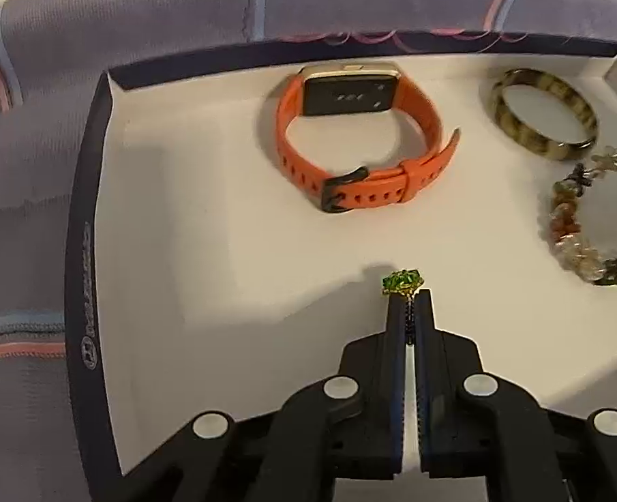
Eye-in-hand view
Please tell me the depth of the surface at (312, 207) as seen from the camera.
155 millimetres.
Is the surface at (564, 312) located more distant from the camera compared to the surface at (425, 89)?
No.
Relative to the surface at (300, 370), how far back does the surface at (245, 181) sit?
32 millimetres.
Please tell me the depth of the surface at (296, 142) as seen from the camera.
169 millimetres.
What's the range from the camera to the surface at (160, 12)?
194 millimetres.
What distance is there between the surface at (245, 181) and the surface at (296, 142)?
28 millimetres.
